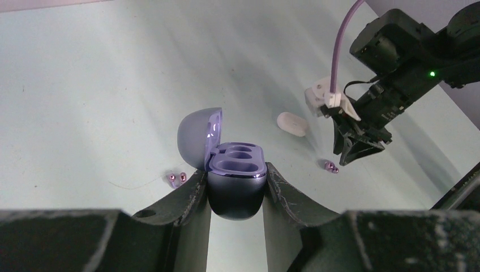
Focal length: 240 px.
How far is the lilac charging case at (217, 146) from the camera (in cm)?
11.5
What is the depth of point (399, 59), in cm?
30.7
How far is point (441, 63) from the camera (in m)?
0.287
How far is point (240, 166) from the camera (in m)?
0.114
